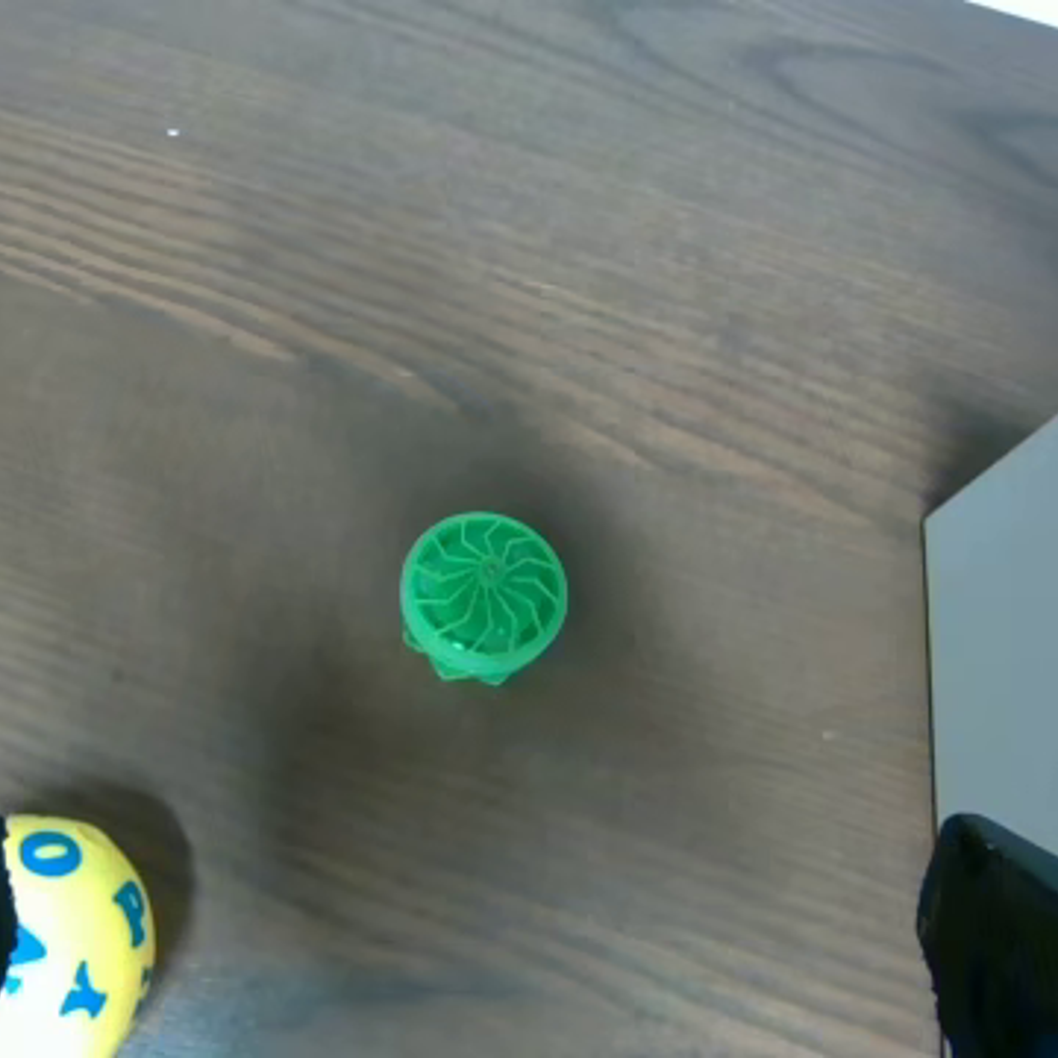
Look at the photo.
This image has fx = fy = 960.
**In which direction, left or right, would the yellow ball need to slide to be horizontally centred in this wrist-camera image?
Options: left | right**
right

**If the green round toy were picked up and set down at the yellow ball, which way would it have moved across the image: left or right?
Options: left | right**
left

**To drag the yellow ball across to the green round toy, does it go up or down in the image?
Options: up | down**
up

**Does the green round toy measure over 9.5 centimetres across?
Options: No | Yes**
No

